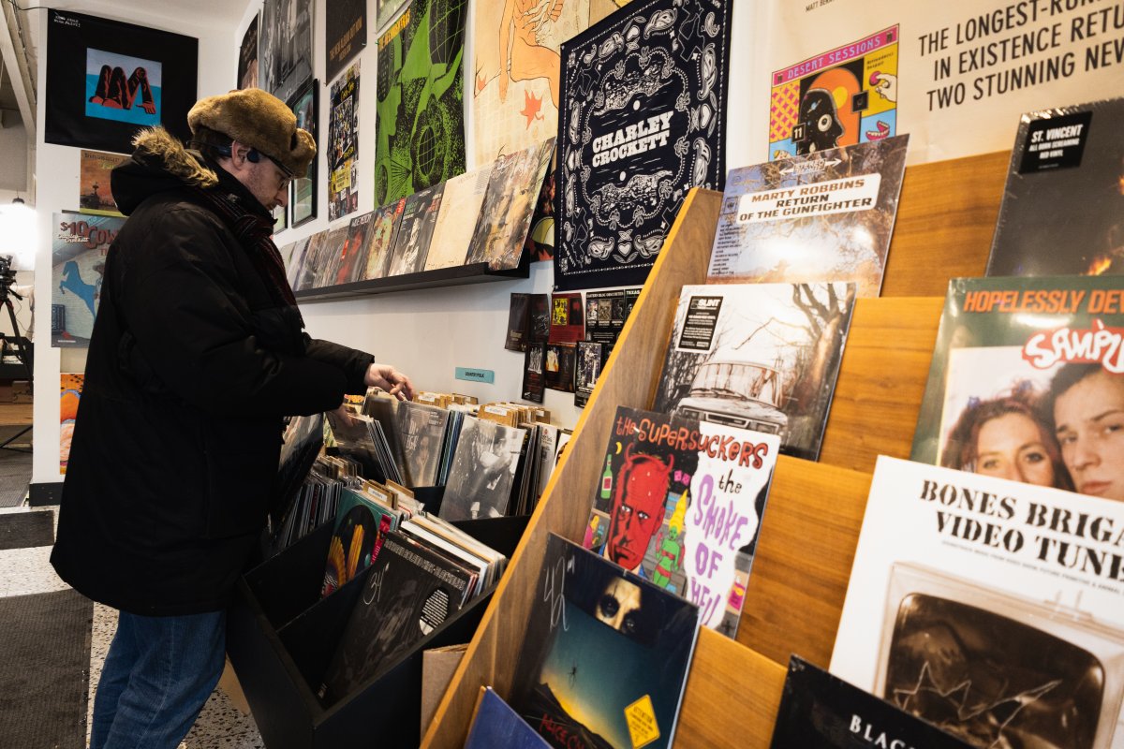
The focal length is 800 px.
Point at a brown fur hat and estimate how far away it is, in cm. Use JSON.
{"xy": [257, 125], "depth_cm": 190.3}
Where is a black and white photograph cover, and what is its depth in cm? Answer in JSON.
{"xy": [482, 471], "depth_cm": 195.1}
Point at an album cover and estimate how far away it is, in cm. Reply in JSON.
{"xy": [684, 506], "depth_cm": 121.6}
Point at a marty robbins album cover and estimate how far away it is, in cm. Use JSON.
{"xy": [810, 218], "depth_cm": 129.3}
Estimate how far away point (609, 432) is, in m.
1.39
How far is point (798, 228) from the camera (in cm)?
130.3
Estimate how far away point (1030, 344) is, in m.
0.95
